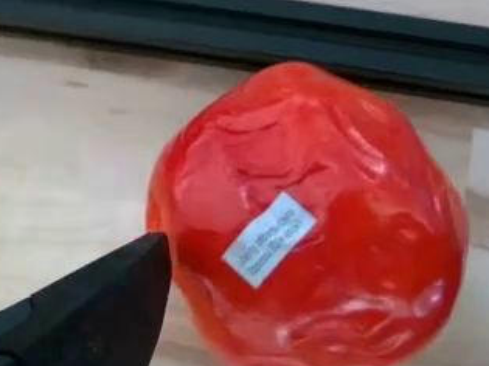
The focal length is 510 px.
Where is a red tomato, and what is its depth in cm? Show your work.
Position in the image: (312, 222)
Edge pixels: (186, 299), (430, 159)
Size in pixels = sqrt((430 - 186)^2 + (299 - 159)^2) = 281 px
Physical size: about 6.3 cm
Distance = focal length * physical size / size in pixels = 510 * 6.3 / 281 = 11.4 cm
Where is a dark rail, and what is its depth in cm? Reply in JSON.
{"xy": [287, 5], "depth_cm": 16.1}
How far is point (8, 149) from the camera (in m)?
0.178
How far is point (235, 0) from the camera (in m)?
0.163
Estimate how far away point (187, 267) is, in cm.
11.1
